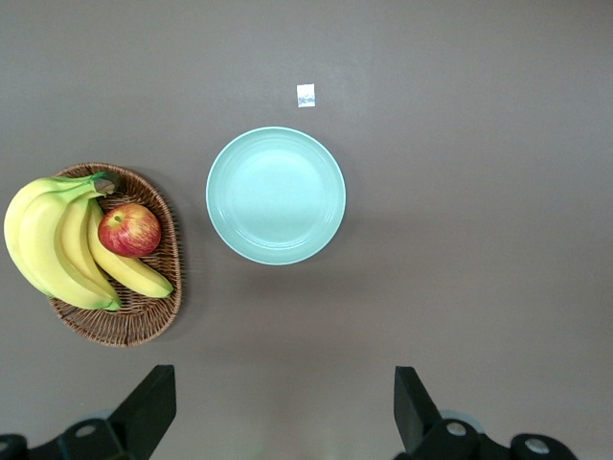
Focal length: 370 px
Input: Tell me the distance from the camera to the point at column 411, row 386.
Output: about 0.130m
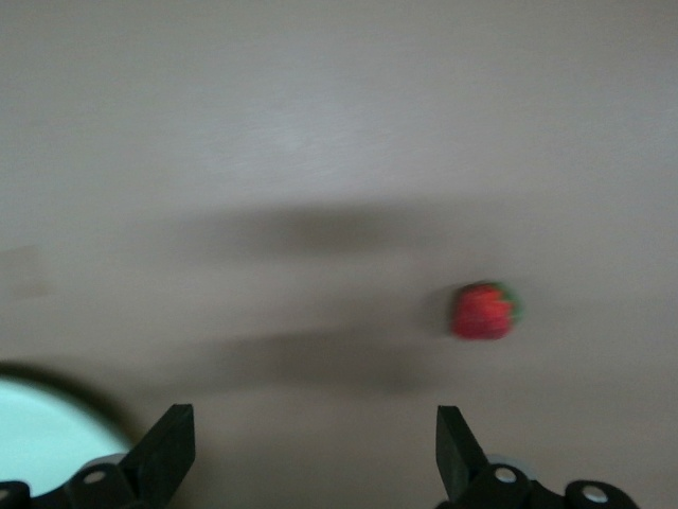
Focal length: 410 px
Input: Tell me the distance from the camera to the point at column 286, row 292.
Output: about 0.237m
